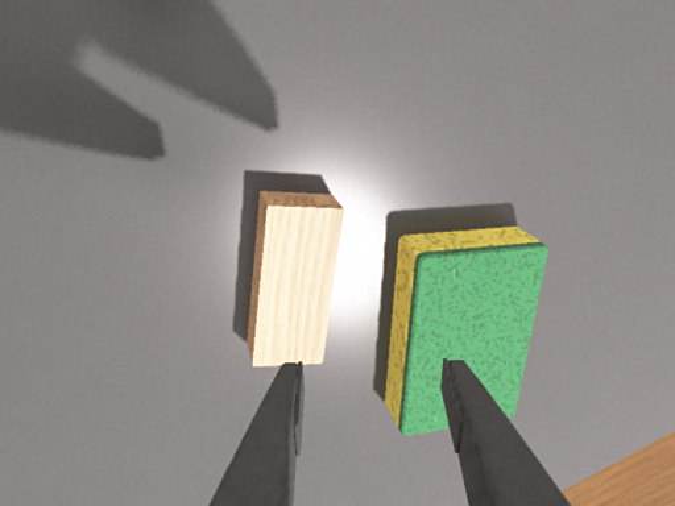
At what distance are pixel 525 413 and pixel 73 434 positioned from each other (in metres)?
0.26

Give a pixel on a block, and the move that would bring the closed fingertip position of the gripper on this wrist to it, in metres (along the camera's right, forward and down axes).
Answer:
(293, 277), offset (-0.030, 0.075, -0.026)

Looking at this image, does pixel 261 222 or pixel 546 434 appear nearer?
pixel 261 222

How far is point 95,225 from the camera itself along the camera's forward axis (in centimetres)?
23.4

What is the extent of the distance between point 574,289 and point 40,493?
30.0cm

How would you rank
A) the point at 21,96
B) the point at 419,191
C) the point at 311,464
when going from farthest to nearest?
1. the point at 311,464
2. the point at 419,191
3. the point at 21,96

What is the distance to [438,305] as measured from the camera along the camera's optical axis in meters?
0.27

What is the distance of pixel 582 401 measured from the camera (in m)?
0.36

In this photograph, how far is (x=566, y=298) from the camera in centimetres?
32.3

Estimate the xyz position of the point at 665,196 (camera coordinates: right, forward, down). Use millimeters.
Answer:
(181, 313, -31)

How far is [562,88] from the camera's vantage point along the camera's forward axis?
268 millimetres

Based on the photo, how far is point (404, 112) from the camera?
0.25m

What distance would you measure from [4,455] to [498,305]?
24.4 cm

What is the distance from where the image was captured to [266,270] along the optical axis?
24.2 centimetres

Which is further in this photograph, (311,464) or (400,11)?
(311,464)

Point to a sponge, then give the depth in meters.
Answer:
[460,318], 0.273 meters

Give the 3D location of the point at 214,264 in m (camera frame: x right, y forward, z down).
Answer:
(-0.056, 0.256, 0.005)

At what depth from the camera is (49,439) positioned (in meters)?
0.27

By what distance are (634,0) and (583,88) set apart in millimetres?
43
